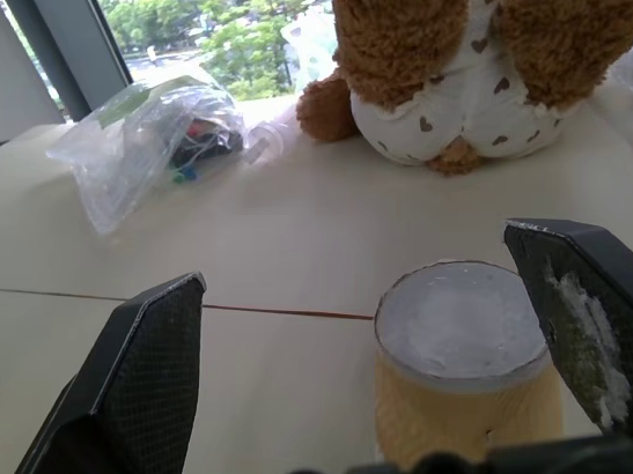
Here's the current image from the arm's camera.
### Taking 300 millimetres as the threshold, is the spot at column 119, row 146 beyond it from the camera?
yes

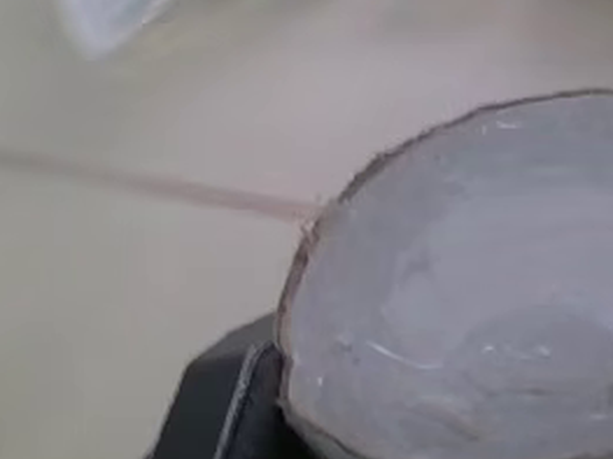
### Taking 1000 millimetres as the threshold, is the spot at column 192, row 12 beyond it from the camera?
no

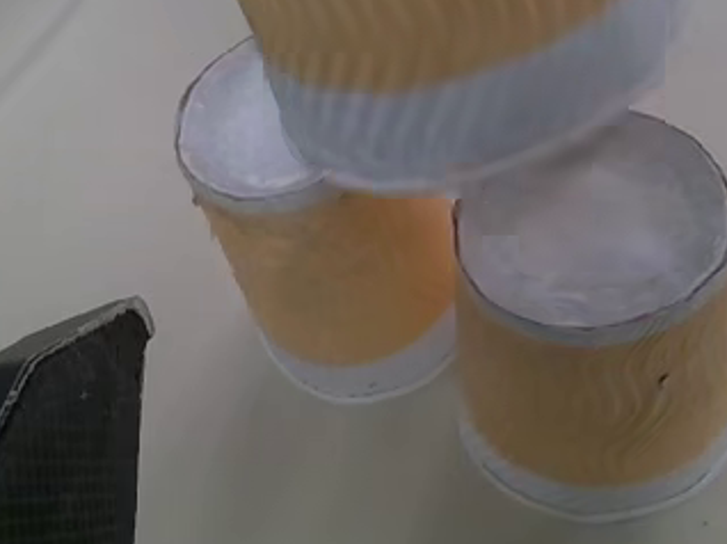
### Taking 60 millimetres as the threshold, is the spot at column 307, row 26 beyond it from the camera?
yes

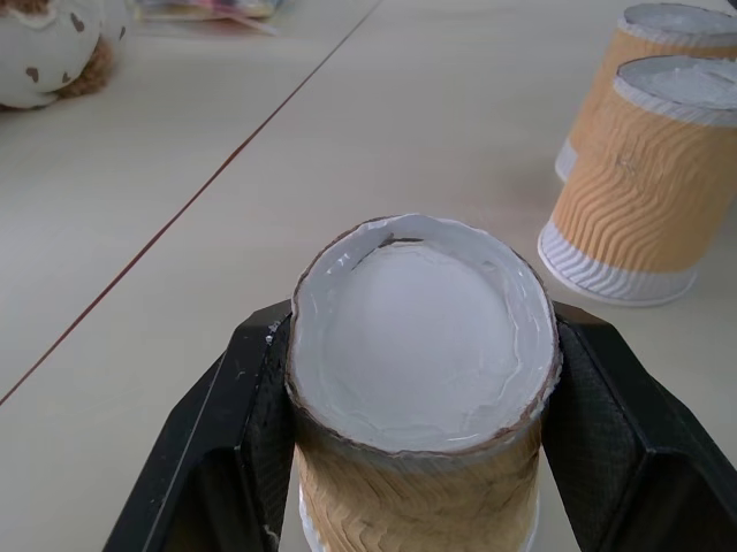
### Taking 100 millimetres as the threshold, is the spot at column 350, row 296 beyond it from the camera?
no

